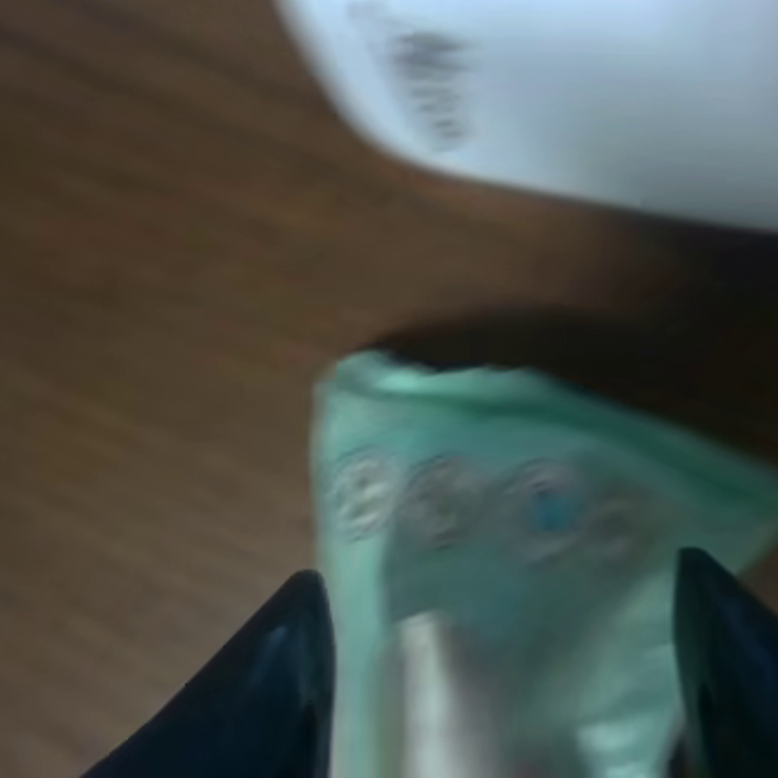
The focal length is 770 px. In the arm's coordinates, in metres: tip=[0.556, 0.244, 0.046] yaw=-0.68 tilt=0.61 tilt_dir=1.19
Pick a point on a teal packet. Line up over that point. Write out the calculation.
Teal packet: pixel (518, 496)
Where the gripper would land: (526, 585)
Offset right in the picture ≈ -0.001 m
Offset up in the picture ≈ 0.014 m
Picture right, in the arm's axes = (cos(yaw), sin(yaw)) = (cos(-0.68), sin(-0.68)) = (0.778, -0.629)
Picture up, in the arm's axes = (-sin(yaw), cos(yaw)) = (0.629, 0.778)
Move = offset right × picture right + offset up × picture up = -0.001 × (0.778, -0.629) + 0.014 × (0.629, 0.778) = (0.008, 0.012) m
Target = tip + move = (0.556, 0.244) + (0.008, 0.012) = (0.564, 0.256) m
Distance to move = √(0.008² + 0.012²) = 0.014 m
Lined up to begin with (within 0.02 m)? 0.014 < 0.02, so yes
